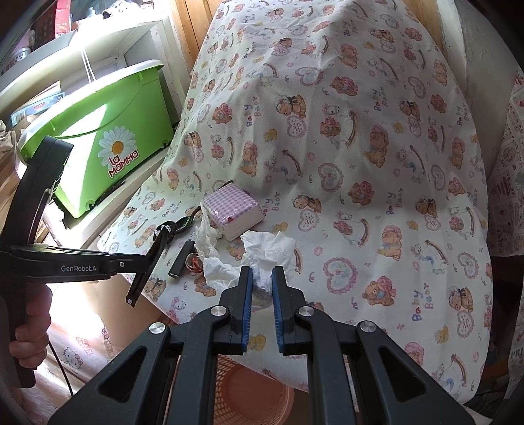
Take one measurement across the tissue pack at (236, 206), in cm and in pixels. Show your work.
Physical size ≈ 5.2 cm
Edge pixels: (214, 222), (250, 196)
Apparent size = √((250 − 214)² + (222 − 196)²) = 44 px
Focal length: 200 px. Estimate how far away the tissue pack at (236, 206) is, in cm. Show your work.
Depth = focal length × physical size / apparent size = 200 × 5.2 / 44 = 23.6 cm
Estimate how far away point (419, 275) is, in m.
0.146
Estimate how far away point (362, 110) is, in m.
0.179
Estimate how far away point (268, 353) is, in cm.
13.4
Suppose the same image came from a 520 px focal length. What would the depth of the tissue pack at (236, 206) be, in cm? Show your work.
Depth = focal length × physical size / apparent size = 520 × 5.2 / 44 = 61.5 cm
